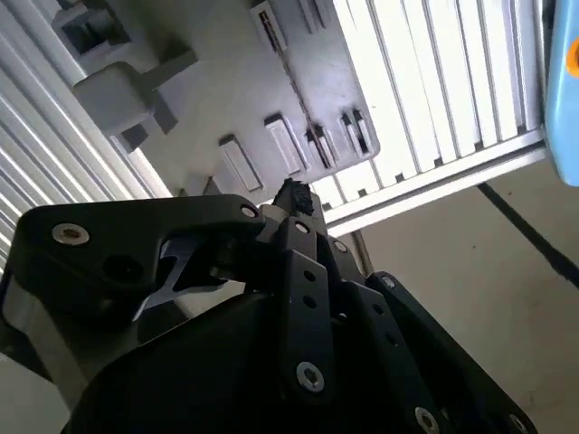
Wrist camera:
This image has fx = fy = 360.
Which one is more in the foreground, the spot at pixel column 542, row 240 or the spot at pixel column 446, row 243? Format: JSON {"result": "spot at pixel column 542, row 240"}
Which one is more in the foreground, the spot at pixel column 472, row 374 or the spot at pixel column 66, row 118? Format: JSON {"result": "spot at pixel column 472, row 374"}
Which one is more in the foreground, the spot at pixel column 373, row 236 or the spot at pixel column 14, row 126? Format: JSON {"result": "spot at pixel column 14, row 126"}
